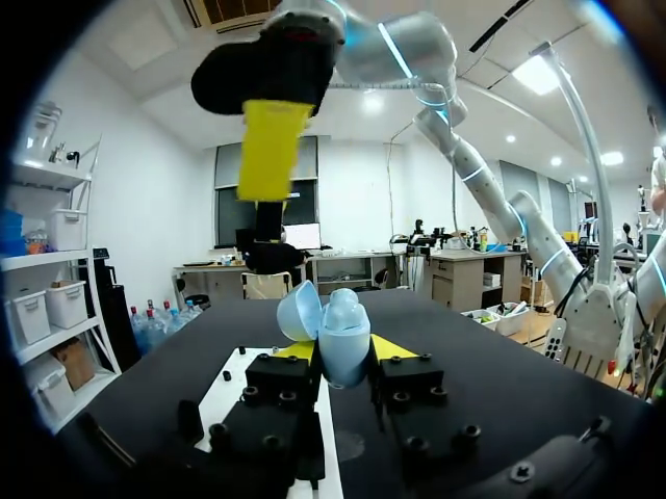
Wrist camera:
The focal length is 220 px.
Seen from the camera, which is farther off, the case @ (340, 335) or the point at (210, 400)?
1. the point at (210, 400)
2. the case @ (340, 335)
1
Work out how far the point at (184, 132) is from the camera's viewpoint.
1. 755.4 centimetres
2. 101.5 centimetres
3. 386.9 centimetres
4. 198.1 centimetres
4
depth check: the point at (491, 334) beyond the point at (354, 151)?
1. Yes
2. No
2
Measured from the camera, is the point at (199, 277) farther than the point at (462, 347)?
1. Yes
2. No
1
Length of the straight line joining the case @ (340, 335) and the point at (491, 334)?
1. 39.4 centimetres
2. 322.1 centimetres
3. 79.3 centimetres
4. 159.8 centimetres
1
What's the depth to the point at (376, 143)?
1. 539.0 centimetres
2. 300.9 centimetres
2
